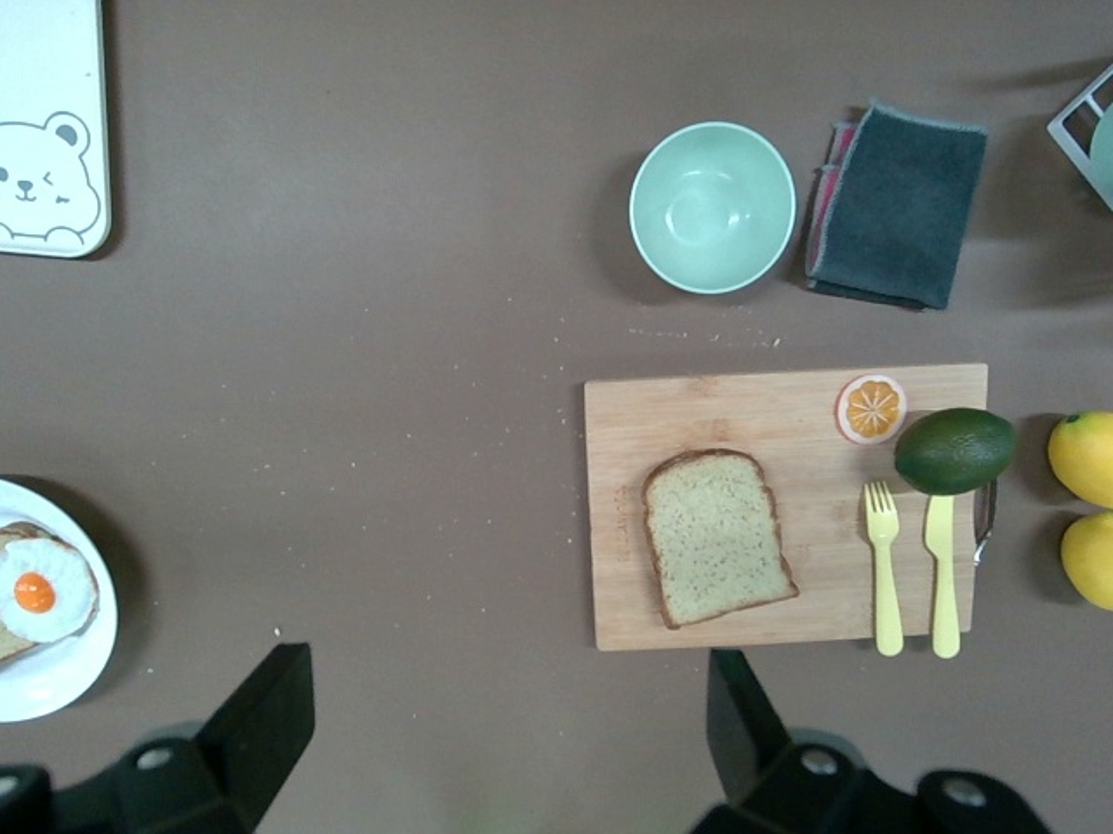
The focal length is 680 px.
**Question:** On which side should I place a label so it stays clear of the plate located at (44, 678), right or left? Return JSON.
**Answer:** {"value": "right"}

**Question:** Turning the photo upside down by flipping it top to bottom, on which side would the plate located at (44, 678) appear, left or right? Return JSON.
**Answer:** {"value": "left"}

